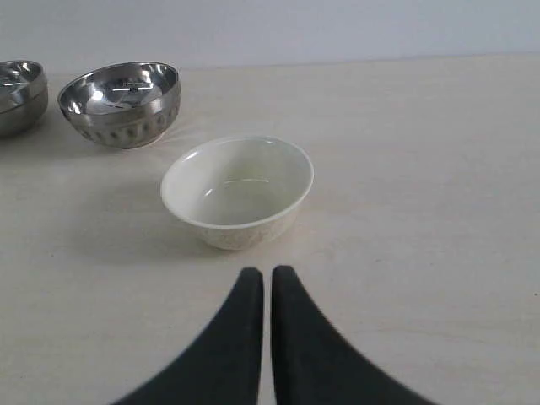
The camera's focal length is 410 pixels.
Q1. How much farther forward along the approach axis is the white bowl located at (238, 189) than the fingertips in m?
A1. 0.283 meters

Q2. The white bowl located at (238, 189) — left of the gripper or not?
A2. Yes

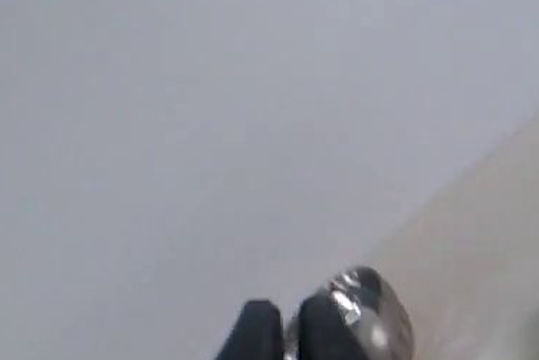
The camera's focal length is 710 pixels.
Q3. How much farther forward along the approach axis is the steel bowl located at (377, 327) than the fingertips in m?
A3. 0.336 meters

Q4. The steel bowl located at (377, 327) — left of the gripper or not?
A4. No

